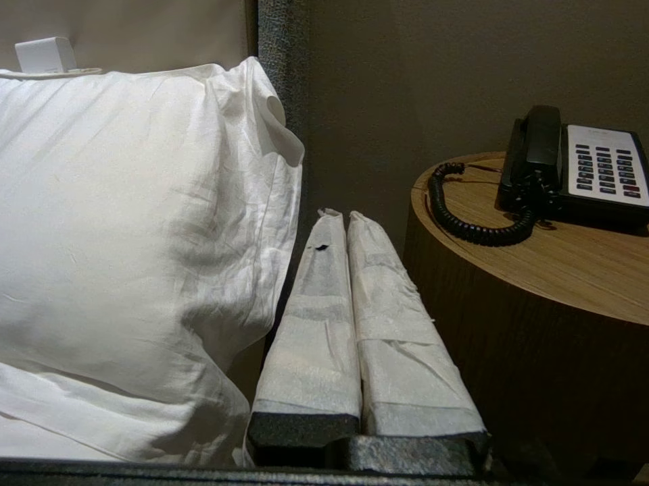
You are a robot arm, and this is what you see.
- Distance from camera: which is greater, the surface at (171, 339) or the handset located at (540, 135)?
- The handset located at (540, 135), I'd say.
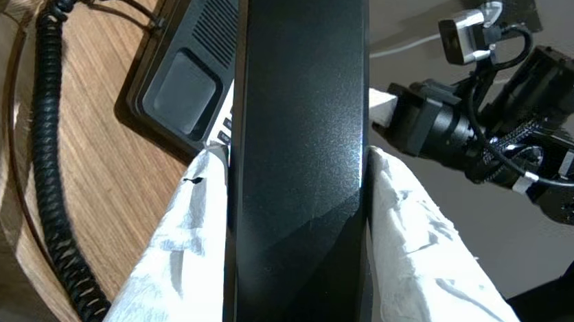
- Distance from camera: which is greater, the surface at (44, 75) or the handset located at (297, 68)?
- The surface at (44, 75), I'd say.
